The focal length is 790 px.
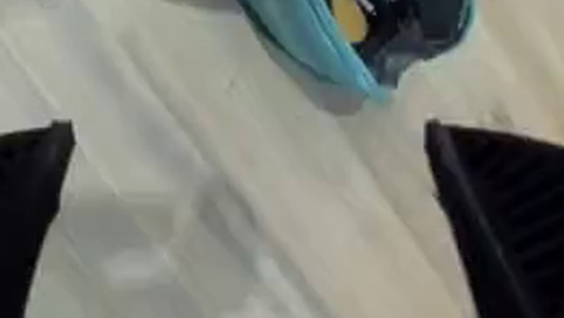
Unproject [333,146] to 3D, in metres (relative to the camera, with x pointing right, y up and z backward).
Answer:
(0.035, 0.009, -0.540)

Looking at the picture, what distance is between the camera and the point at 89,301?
0.48 metres

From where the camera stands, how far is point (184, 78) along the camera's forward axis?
495 millimetres

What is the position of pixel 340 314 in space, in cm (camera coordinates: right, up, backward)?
(3.9, -10.4, -55.2)

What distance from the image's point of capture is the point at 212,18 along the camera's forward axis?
0.50 m

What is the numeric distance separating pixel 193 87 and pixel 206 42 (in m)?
0.03

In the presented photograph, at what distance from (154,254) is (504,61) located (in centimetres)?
29.3

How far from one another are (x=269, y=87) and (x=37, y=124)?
0.15 meters

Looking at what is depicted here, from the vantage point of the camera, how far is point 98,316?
1.595 ft

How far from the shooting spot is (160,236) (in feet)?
1.63

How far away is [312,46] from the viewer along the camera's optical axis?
0.49 metres

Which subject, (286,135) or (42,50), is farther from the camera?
(286,135)

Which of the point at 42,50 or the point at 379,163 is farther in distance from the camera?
the point at 379,163

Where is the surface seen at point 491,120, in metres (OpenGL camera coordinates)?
(0.153, 0.029, -0.590)

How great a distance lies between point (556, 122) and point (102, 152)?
34.6 centimetres

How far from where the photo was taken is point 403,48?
0.51m

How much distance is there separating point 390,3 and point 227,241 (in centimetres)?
18.6

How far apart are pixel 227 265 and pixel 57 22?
0.19 metres

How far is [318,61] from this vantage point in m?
0.49

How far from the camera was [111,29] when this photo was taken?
0.47m
